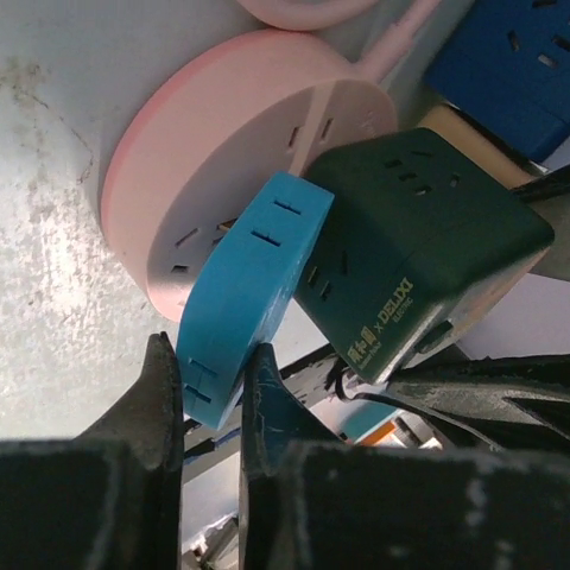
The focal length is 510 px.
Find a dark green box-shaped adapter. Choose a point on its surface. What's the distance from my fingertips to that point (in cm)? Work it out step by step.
Where the fingertips would meet: pixel (213, 347), depth ~ 14.9 cm
Dark green box-shaped adapter: pixel (434, 240), depth ~ 12.9 cm
Forward = object depth - fingertip depth = 12.9 - 14.9 = -2.0 cm
Right of the fingertips ~ 5.6 cm
Down from the fingertips ~ -2.9 cm
Straight-line distance = sqrt(forward**2 + right**2 + down**2) = sqrt((-2.0)**2 + 5.6**2 + (-2.9)**2) = 6.6 cm
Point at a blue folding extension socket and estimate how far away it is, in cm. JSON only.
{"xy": [248, 279], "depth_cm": 10.6}
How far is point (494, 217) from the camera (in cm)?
13.8
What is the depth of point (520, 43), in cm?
16.7
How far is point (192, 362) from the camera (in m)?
0.11
